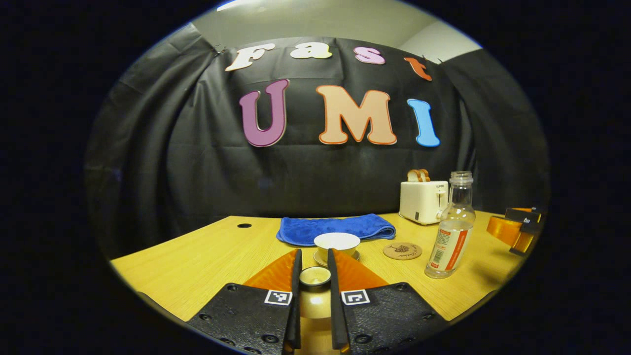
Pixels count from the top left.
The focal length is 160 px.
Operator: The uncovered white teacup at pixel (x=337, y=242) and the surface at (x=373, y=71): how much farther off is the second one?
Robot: roughly 32.0 cm
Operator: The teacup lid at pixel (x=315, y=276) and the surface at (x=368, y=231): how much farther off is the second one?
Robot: roughly 28.4 cm
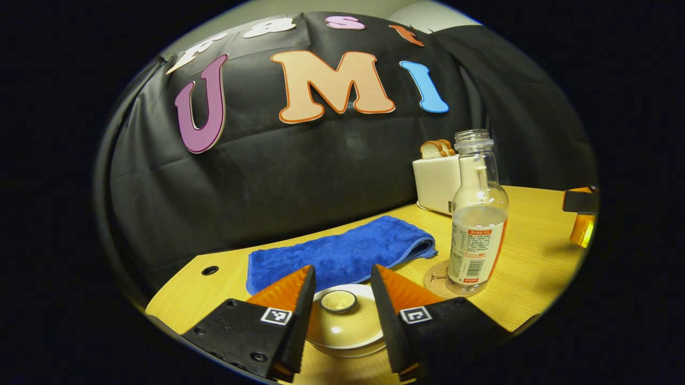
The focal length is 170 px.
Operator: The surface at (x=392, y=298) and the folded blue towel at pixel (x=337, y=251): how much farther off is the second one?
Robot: roughly 19.1 cm
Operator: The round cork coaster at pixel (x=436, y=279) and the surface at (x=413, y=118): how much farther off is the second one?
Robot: roughly 30.0 cm
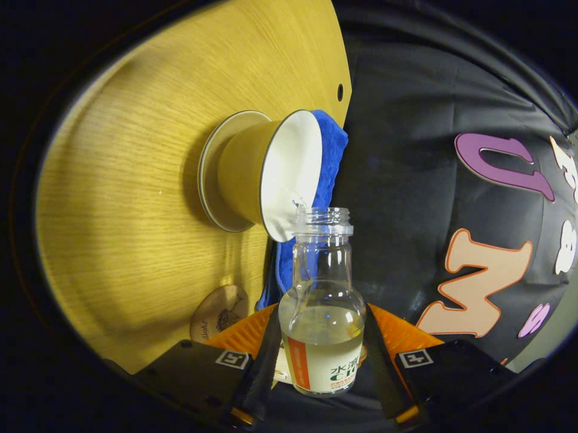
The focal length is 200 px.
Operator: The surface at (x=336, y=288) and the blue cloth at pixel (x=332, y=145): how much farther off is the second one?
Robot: roughly 24.2 cm
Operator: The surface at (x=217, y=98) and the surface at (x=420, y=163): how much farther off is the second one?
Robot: roughly 31.0 cm
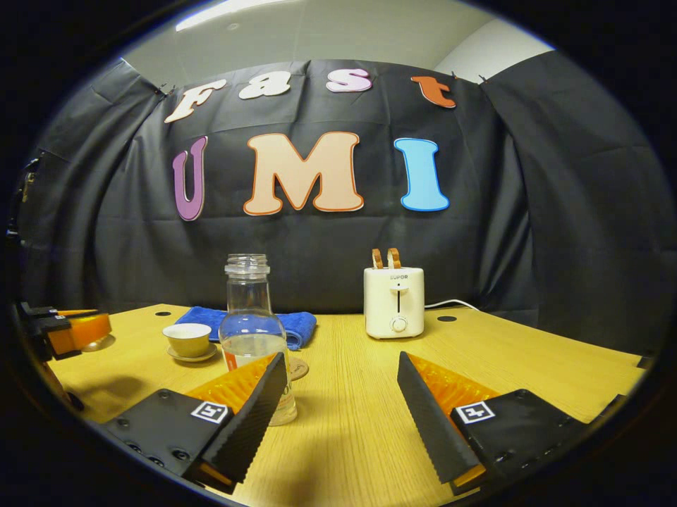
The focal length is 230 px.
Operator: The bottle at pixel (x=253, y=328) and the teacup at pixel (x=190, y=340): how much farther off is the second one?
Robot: roughly 11.3 cm
